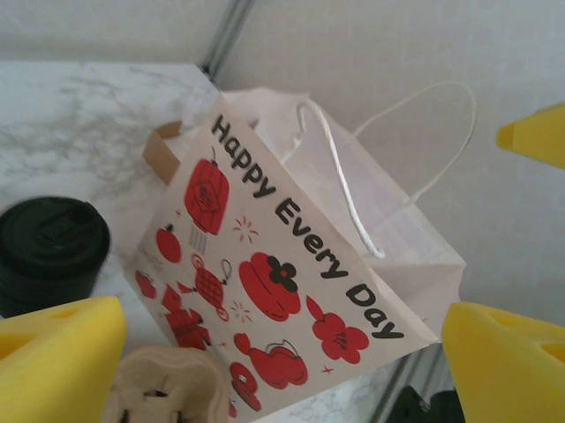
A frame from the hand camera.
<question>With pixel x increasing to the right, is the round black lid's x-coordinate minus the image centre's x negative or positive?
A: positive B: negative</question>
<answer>B: negative</answer>
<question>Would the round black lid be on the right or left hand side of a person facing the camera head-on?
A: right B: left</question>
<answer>A: right</answer>
